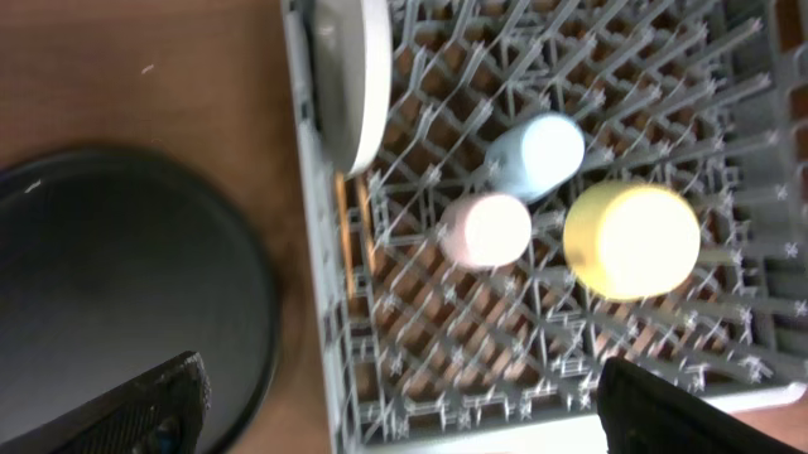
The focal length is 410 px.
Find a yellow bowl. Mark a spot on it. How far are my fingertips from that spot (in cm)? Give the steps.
Where the fingertips would meet: at (399, 375), depth ≈ 9.5 cm
Yellow bowl: at (633, 232), depth ≈ 36.2 cm
Ahead = object depth - fingertip depth = 36.2 - 9.5 = 26.7 cm
Right of the fingertips ≈ 20.7 cm
Down from the fingertips ≈ -2.8 cm
Total distance = √(ahead² + right² + down²) = √(26.7² + 20.7² + (-2.8)²) = 33.9 cm
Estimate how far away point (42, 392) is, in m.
0.41
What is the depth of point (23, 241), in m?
0.42
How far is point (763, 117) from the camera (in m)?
0.43
